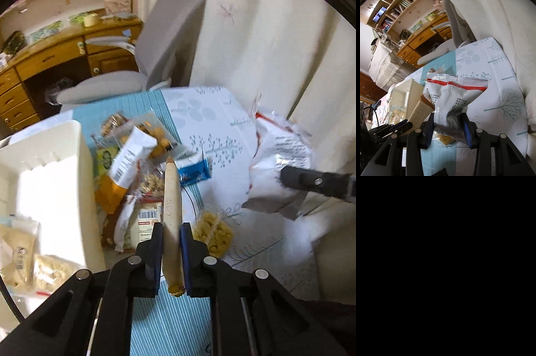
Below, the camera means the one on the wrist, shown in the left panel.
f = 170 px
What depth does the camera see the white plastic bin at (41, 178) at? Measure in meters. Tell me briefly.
That's 0.248 meters.
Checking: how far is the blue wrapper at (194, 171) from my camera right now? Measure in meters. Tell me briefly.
Roughly 0.269 meters.
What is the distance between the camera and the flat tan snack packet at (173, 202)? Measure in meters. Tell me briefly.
That's 0.137 meters.
